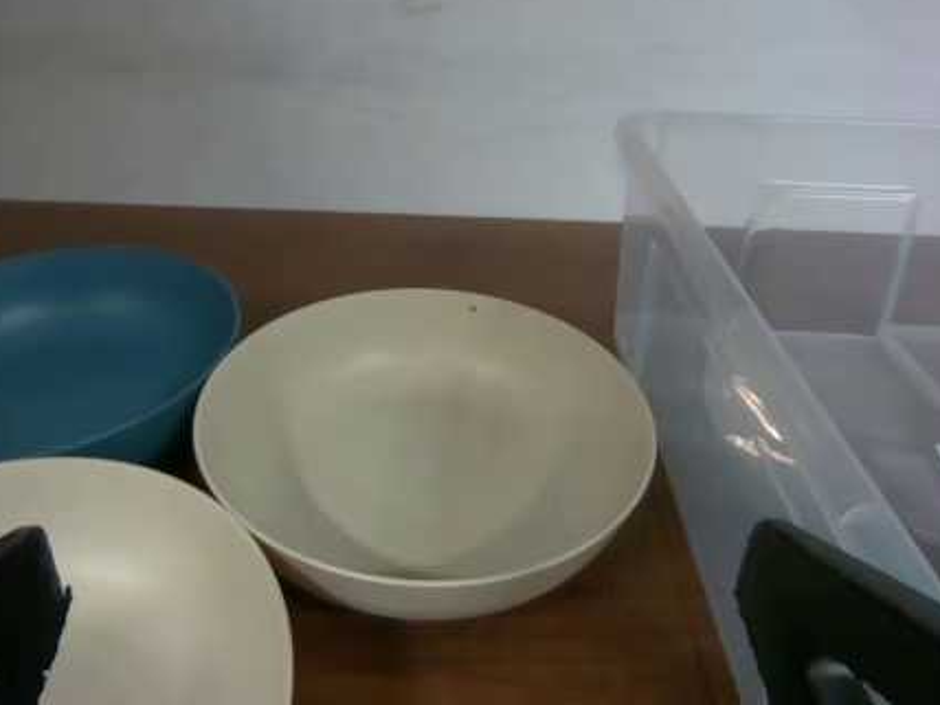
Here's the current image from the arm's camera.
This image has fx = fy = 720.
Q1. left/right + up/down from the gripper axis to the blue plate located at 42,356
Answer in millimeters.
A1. left 220 mm, down 140 mm

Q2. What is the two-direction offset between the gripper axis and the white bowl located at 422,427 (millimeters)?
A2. right 7 mm, down 147 mm

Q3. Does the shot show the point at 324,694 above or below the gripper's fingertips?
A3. below

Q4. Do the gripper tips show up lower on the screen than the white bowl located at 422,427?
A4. yes

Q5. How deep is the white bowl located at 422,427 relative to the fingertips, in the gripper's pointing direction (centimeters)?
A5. 23.9 cm

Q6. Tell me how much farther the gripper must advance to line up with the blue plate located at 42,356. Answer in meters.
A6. 0.299 m

